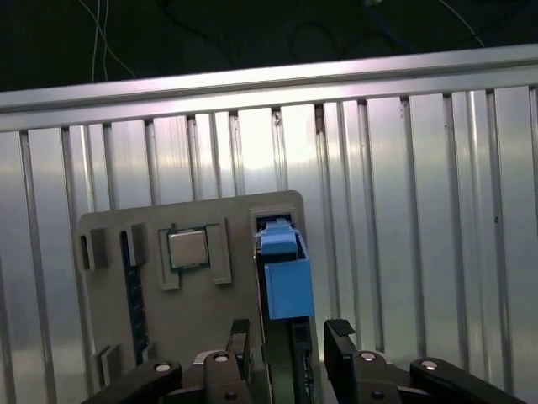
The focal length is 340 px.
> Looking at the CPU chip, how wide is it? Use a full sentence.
The CPU chip measures 33 millimeters across.
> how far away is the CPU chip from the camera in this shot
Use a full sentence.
The camera is separated from the CPU chip by 296 millimeters.
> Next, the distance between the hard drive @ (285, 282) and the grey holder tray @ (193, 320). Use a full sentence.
The hard drive and the grey holder tray sit about 185 millimeters from each other.
